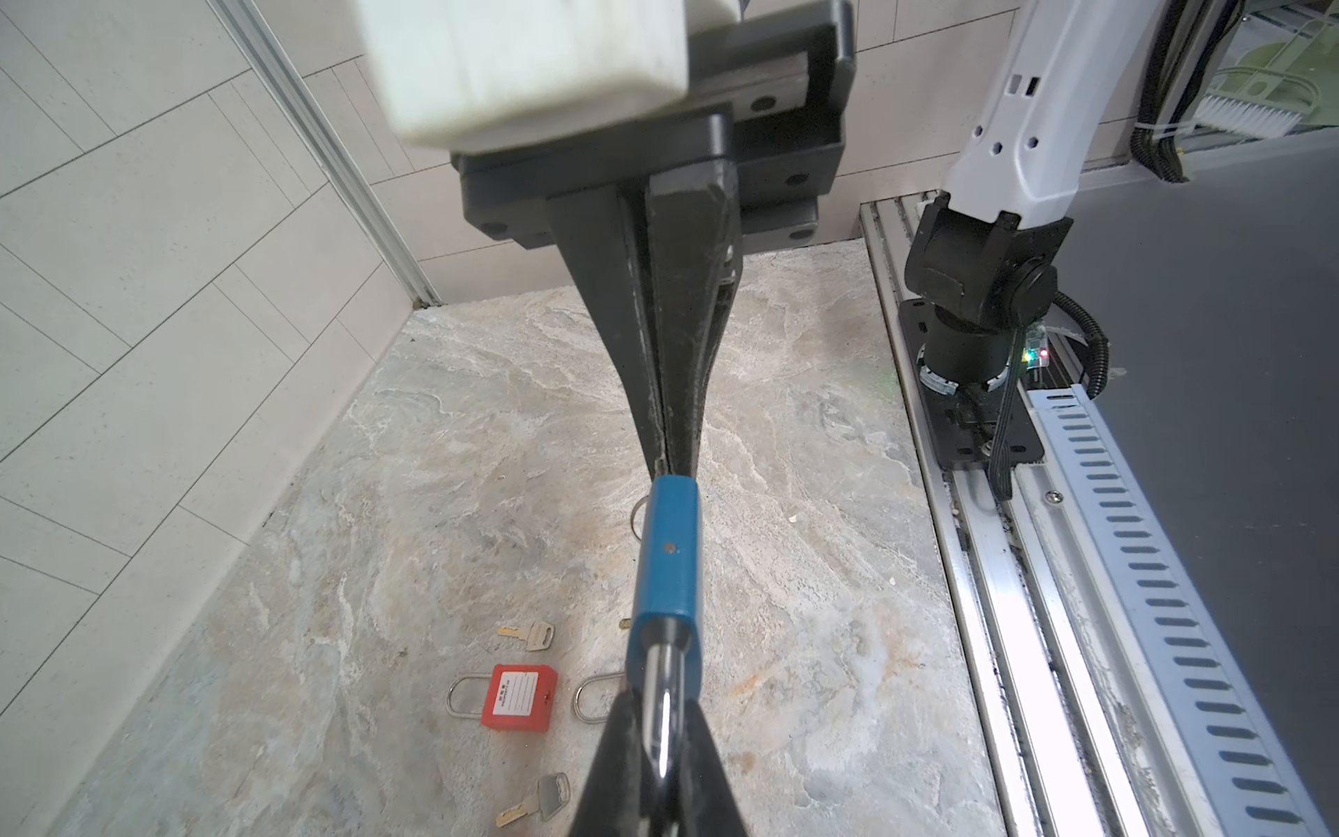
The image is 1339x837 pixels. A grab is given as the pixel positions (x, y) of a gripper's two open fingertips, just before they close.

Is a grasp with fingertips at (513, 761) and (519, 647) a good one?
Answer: Yes

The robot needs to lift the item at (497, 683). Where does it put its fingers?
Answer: [[501, 750], [520, 656]]

